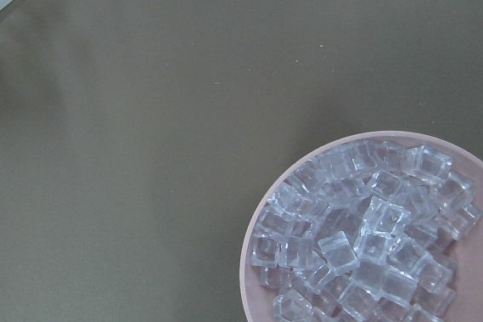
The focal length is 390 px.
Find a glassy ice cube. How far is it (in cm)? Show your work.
Position in the image: (339, 252)
Endpoints: (330, 236), (347, 271)
Apparent size = √((347 − 330)² + (271 − 236)²) = 39 px
Real size ≈ 2.9 cm
Distance from the camera = focal length × real size ÷ apparent size = 390 × 2.9 ÷ 39 = 29.0 cm
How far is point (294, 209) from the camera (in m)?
0.294
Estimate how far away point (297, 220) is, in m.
0.298
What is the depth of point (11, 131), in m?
0.377
